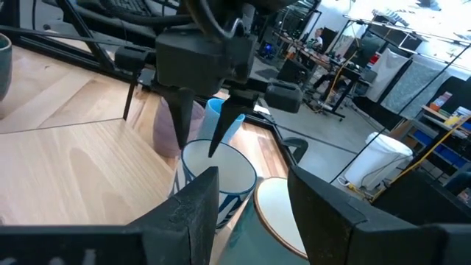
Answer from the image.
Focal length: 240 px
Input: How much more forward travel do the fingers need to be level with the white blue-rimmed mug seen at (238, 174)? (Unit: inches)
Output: about 5.6 inches
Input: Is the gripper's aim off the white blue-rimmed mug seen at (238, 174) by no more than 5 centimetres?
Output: no
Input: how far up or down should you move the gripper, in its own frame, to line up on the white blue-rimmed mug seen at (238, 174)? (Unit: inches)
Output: down: 3.3 inches
